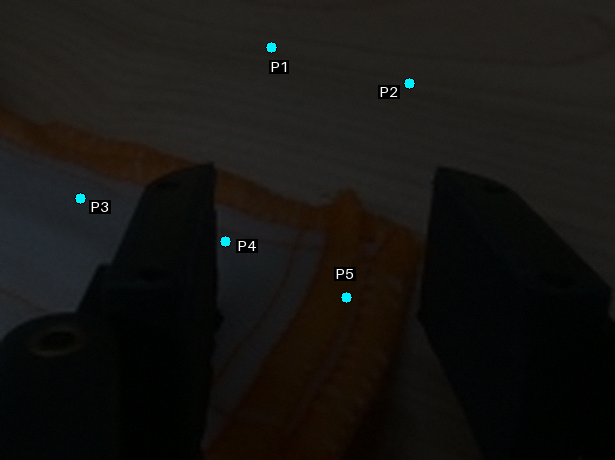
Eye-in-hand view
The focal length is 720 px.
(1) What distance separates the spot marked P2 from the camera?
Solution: 5.6in
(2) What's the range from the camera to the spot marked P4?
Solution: 4.3in
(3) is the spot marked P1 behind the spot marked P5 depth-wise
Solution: yep
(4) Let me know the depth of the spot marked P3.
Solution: 4.5in
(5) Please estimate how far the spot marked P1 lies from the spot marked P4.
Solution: 2.2in
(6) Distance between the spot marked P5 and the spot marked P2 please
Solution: 2.3in
